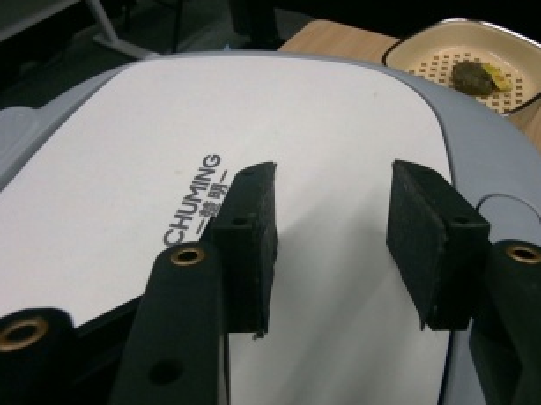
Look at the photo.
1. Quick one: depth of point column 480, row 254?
Approx. 70 millimeters.
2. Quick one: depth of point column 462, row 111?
Approx. 133 millimeters.
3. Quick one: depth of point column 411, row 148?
Approx. 123 millimeters.
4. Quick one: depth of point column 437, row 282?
Approx. 73 millimeters.
